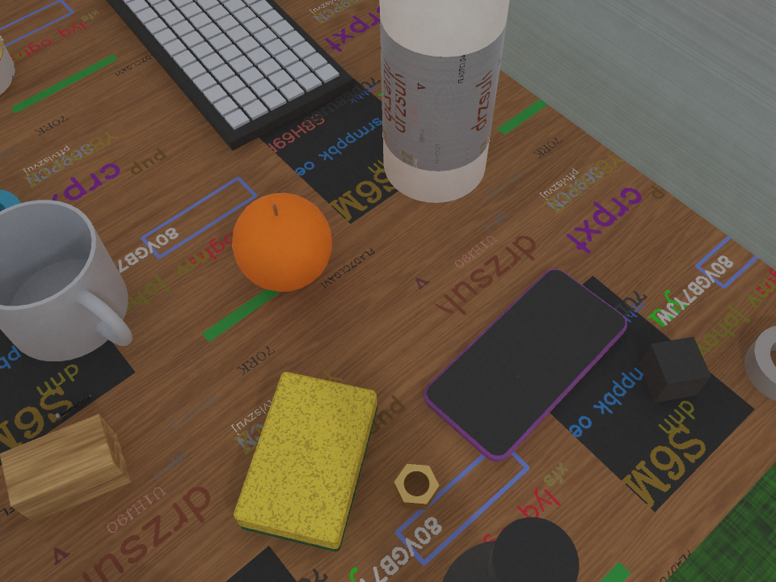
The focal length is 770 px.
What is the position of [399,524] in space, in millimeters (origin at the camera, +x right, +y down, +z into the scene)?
(8, 152, 506)

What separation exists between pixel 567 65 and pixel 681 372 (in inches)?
18.26

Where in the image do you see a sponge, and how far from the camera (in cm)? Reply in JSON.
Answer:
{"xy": [308, 461], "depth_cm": 50.1}

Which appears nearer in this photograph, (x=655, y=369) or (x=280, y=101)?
(x=655, y=369)

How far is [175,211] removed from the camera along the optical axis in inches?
25.36

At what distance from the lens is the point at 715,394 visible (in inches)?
21.71

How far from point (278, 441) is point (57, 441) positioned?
0.140 m

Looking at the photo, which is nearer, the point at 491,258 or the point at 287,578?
the point at 287,578

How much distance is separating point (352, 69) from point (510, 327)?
0.310m

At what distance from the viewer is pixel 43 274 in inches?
23.92

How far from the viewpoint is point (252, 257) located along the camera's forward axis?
21.79 inches

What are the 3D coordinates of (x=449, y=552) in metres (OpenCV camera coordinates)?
(0.040, 0.167, 0.496)

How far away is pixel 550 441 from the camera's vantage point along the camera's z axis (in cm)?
53.4

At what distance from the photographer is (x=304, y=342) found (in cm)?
57.8

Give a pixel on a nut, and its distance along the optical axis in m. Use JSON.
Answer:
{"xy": [419, 474], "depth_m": 0.514}

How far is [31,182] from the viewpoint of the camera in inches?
26.09

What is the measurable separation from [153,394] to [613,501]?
327 millimetres

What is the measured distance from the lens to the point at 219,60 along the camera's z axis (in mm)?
715

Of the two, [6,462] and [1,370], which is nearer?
[6,462]
